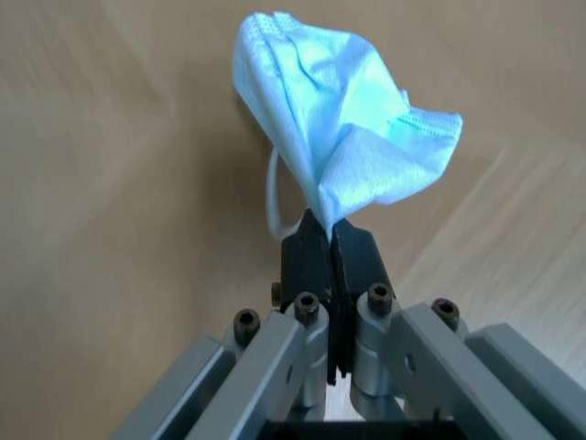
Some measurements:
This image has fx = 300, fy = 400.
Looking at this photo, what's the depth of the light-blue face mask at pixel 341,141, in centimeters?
12.2 cm.
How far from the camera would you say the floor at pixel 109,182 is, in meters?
0.186 m.
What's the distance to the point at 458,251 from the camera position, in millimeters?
190 mm.
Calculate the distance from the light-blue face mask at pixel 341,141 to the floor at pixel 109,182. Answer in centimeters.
15.1 cm.
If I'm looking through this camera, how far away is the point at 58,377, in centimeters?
17.0 cm.
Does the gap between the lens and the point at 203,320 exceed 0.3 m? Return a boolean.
False
